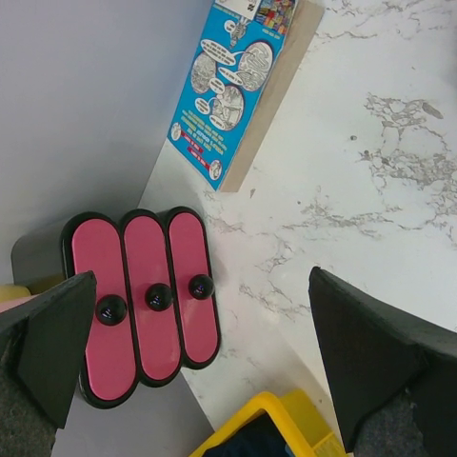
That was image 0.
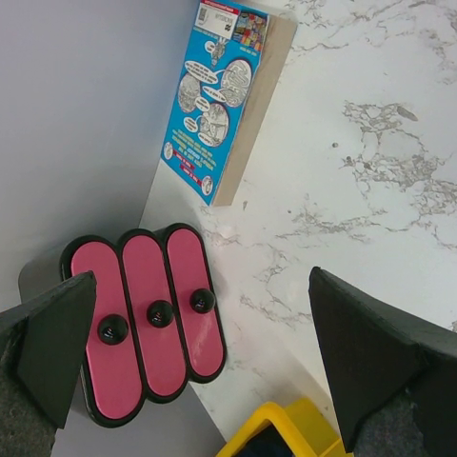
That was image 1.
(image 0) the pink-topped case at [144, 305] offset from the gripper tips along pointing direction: 4.4 inches.
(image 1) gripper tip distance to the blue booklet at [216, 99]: 11.6 inches.
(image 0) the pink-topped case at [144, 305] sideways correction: Left: 2.5 inches.
